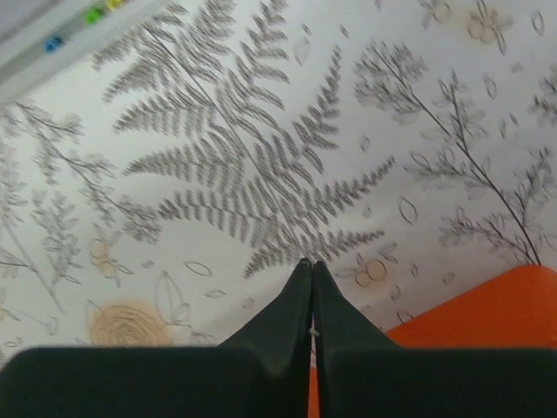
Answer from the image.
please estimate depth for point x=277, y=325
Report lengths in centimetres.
9.0

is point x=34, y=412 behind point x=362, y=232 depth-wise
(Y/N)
N.

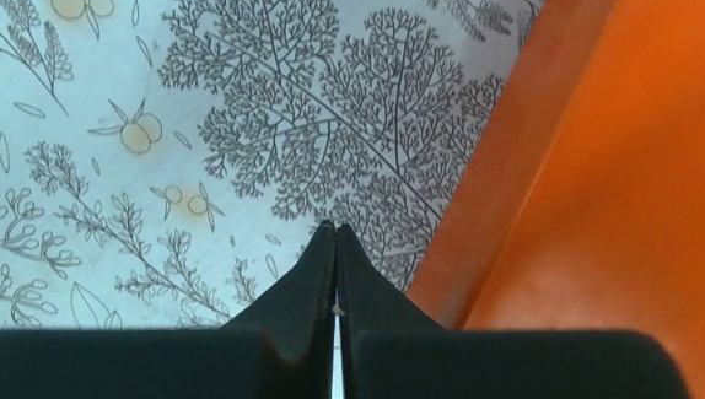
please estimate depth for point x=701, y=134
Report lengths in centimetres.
16.5

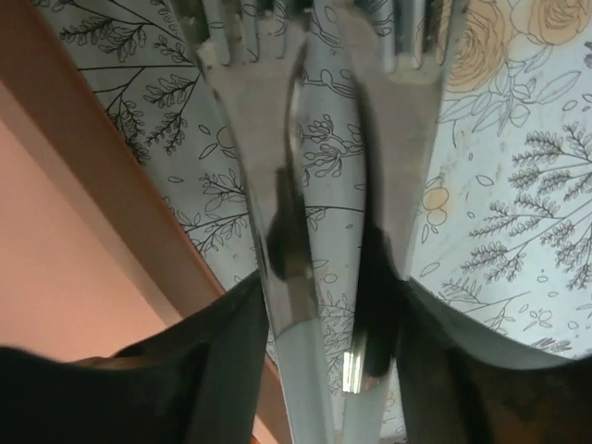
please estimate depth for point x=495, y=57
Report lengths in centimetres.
15.1

